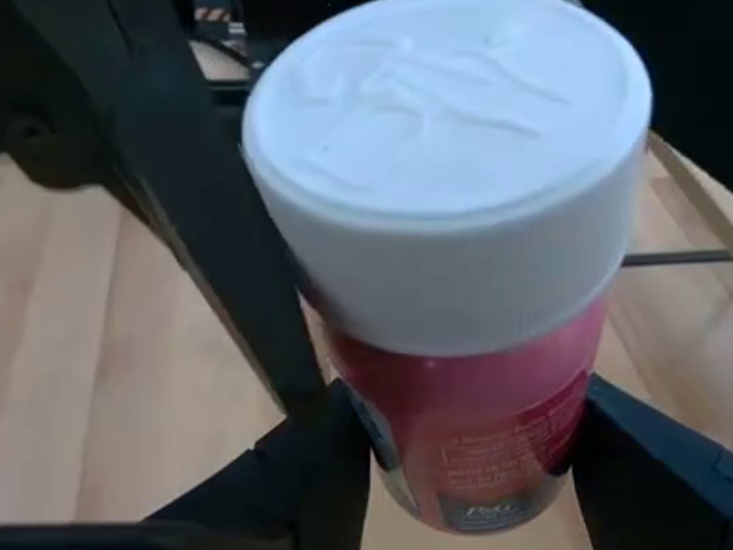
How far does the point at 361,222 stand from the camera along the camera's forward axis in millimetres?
48

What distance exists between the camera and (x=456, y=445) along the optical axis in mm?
71

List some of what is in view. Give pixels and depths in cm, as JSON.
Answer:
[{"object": "pink-labelled bottle", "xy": [450, 267], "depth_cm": 4.9}]

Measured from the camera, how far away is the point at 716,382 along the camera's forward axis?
1.322ft

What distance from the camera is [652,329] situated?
1.421 feet

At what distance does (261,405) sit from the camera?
14.40 inches

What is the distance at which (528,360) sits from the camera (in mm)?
60

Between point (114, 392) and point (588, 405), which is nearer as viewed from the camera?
point (588, 405)

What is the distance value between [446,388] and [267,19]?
0.090 m

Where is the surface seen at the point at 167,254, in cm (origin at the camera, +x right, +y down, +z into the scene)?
(-13.9, -1.4, 44.5)

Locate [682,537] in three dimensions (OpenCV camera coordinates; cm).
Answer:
(3.5, 2.9, 6.4)

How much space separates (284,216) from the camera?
5.4 cm

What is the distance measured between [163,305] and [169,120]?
1.193ft

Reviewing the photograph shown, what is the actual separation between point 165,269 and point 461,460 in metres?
0.391

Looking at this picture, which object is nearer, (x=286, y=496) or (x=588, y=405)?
(x=286, y=496)

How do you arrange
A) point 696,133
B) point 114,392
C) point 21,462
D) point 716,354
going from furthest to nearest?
1. point 716,354
2. point 114,392
3. point 21,462
4. point 696,133

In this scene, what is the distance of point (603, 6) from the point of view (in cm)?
10.7

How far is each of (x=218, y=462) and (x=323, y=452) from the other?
288 millimetres
